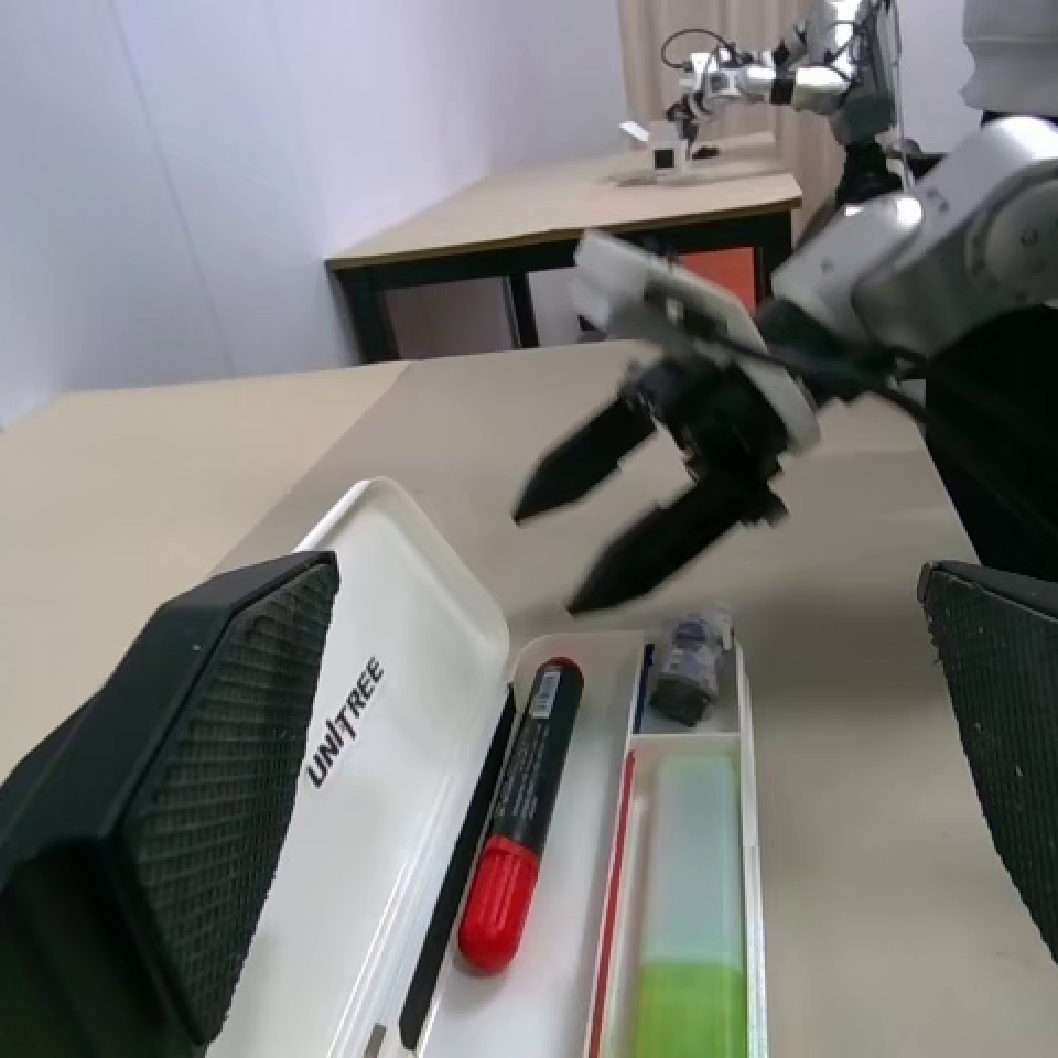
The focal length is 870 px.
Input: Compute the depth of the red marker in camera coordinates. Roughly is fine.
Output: It's about 255 mm away.
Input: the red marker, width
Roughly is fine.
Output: roughly 16 mm
